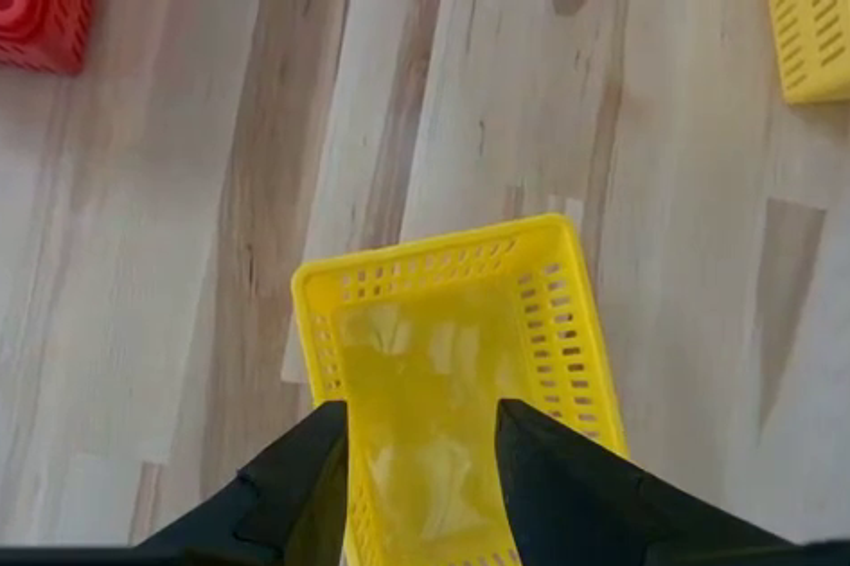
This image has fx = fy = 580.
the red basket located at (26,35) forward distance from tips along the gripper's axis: 0.144 metres.
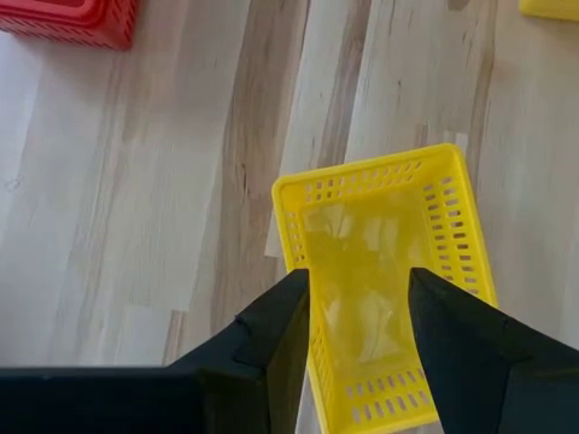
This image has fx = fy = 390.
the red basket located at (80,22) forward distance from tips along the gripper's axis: 0.140 metres.
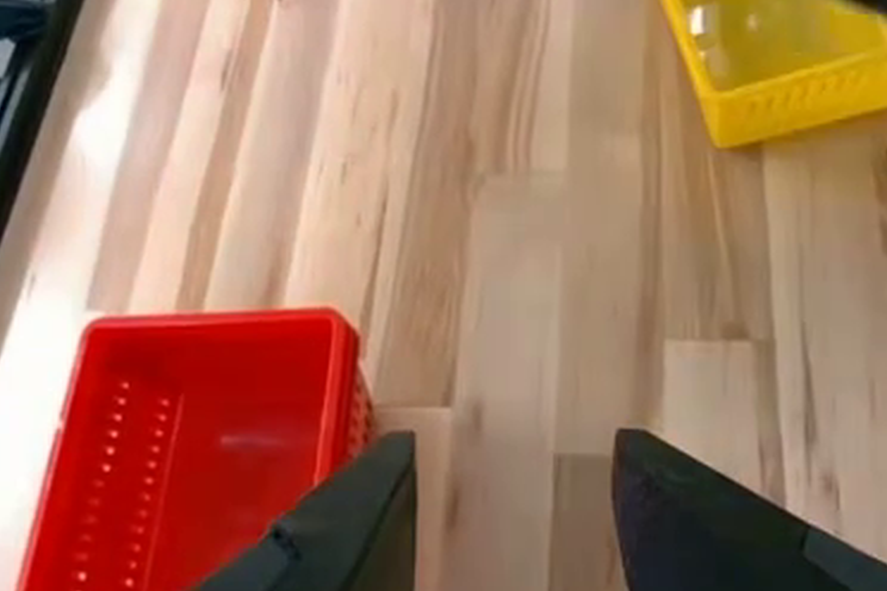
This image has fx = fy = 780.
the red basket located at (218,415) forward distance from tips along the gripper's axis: 0.217 metres.
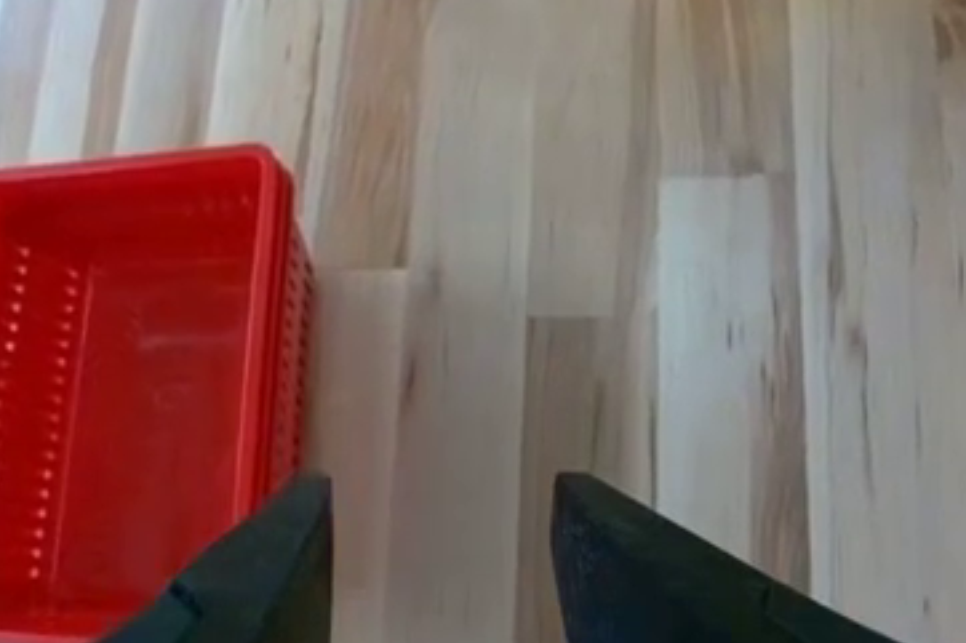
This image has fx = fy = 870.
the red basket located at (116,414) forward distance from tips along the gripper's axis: 0.204 metres.
